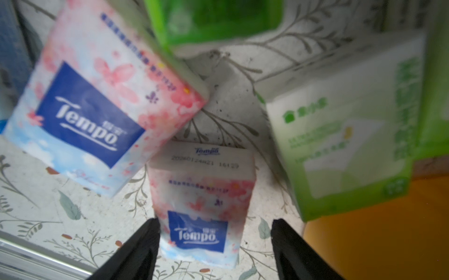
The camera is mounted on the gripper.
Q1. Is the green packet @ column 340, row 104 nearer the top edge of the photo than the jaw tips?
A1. yes

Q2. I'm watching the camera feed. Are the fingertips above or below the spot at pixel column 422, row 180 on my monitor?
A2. below

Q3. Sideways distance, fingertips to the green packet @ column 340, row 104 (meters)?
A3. right: 0.047 m

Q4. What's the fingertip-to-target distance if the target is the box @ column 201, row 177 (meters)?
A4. 0.038 m

